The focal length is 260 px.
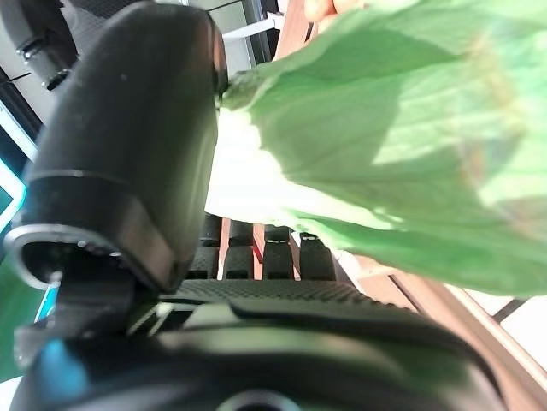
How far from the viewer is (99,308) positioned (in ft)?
0.15

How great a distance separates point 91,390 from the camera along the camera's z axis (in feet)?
0.13

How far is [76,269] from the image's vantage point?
47 millimetres

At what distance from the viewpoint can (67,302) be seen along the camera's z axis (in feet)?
0.15
